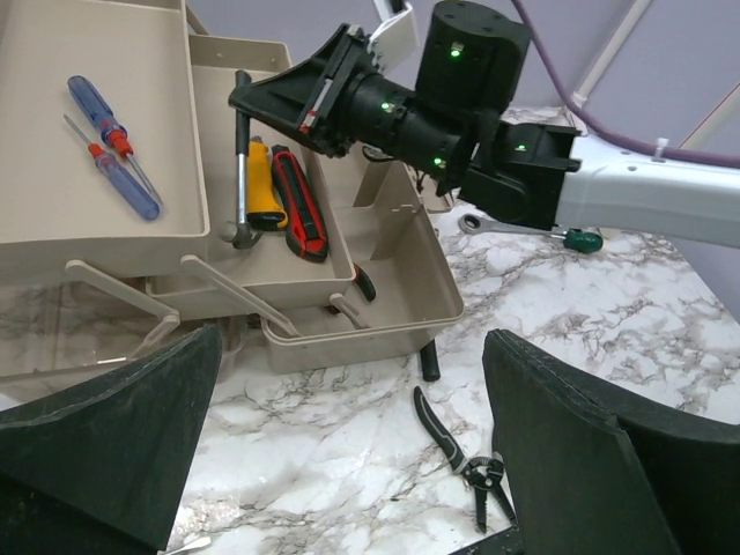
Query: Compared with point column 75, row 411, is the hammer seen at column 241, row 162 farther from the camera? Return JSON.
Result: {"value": true}
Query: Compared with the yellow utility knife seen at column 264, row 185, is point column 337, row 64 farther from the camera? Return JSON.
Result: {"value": false}
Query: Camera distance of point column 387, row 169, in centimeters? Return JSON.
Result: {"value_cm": 63.2}
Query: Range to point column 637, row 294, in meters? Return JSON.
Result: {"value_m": 0.738}
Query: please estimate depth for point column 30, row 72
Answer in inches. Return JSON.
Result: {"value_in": 16.0}
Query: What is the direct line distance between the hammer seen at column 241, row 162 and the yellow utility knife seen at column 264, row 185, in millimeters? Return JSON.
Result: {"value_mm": 55}
